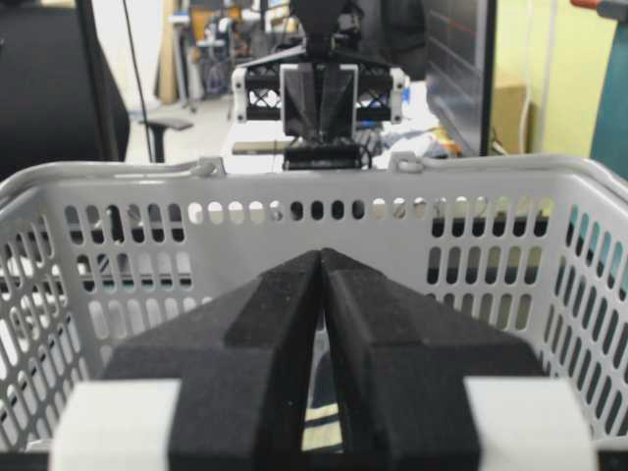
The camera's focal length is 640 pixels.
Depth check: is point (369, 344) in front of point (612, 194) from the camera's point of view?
Yep.

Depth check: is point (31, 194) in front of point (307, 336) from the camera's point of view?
Nope.

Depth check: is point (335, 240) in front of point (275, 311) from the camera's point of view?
Nope.

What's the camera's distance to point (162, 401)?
~7.9 centimeters.

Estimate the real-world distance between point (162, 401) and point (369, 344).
~2.8 centimeters.

